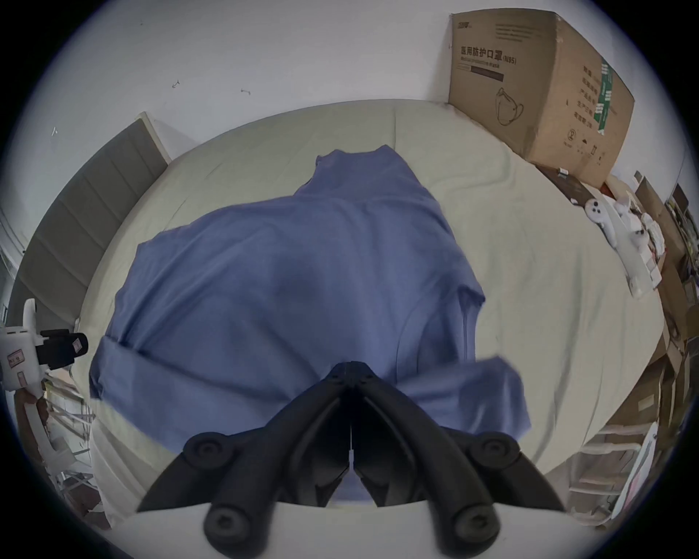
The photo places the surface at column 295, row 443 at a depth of 1.9 inches.
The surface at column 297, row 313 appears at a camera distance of 8.0 inches.
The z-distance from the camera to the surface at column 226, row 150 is 20.6 inches.
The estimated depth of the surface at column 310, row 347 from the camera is 7.2 inches.
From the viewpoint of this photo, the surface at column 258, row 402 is 6.1 inches away.
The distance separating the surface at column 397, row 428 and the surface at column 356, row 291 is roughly 6.0 inches.
